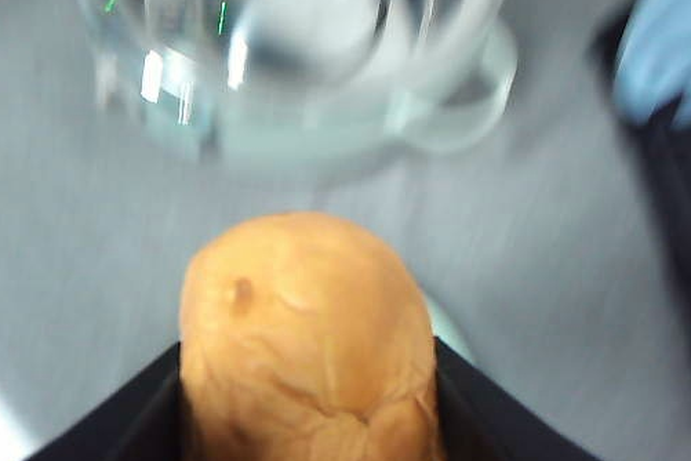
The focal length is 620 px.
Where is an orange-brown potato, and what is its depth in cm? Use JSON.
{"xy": [311, 380], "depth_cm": 9.8}
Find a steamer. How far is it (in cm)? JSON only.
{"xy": [297, 8], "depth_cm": 44.4}
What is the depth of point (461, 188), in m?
0.448
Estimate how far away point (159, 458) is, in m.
0.098
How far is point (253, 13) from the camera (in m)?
0.439
